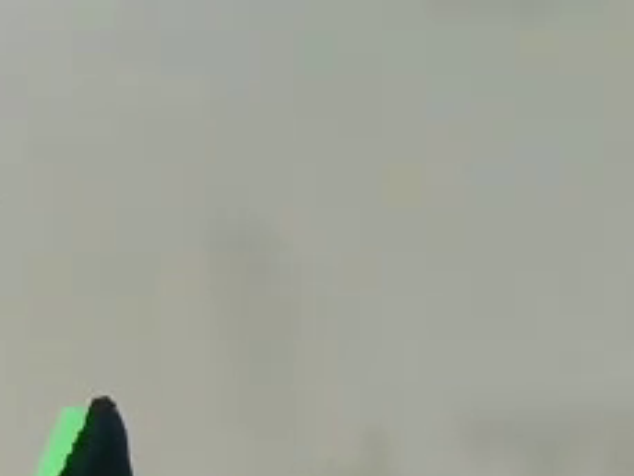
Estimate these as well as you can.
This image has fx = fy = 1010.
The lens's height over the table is 17.5in.
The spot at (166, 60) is 0.0in above the table.
